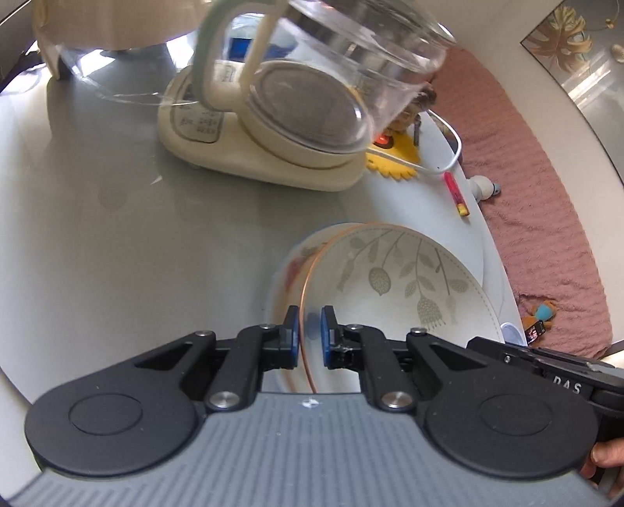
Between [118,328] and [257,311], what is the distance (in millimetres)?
116

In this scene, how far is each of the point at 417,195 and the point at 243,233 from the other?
10.60 inches

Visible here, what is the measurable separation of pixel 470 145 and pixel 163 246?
1.624 metres

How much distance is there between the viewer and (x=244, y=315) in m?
0.233

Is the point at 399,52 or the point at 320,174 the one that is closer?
the point at 399,52

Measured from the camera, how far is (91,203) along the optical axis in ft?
0.676

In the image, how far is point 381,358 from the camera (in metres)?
0.084

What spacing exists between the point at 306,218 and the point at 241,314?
11.9 centimetres

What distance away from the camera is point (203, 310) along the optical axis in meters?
0.220

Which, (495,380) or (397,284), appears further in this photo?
(397,284)

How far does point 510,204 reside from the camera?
1236 mm

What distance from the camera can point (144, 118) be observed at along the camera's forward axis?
0.858 ft

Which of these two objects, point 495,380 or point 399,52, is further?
point 399,52

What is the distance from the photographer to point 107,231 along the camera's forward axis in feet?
0.673

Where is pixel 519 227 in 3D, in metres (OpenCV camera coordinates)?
(1.026, -0.092, 1.198)

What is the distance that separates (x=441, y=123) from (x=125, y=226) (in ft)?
2.233

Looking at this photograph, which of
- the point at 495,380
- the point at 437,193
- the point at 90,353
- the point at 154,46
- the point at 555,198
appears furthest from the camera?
the point at 555,198

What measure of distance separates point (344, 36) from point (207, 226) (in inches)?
7.49

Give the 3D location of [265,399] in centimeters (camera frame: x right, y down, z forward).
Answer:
(-1.1, 3.6, 6.2)

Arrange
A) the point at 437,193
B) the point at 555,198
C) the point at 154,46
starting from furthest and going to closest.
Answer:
1. the point at 555,198
2. the point at 437,193
3. the point at 154,46

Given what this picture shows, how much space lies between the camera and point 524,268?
1162mm

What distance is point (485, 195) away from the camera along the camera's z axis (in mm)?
1257

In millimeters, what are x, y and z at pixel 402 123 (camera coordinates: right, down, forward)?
(142, -193, 420)
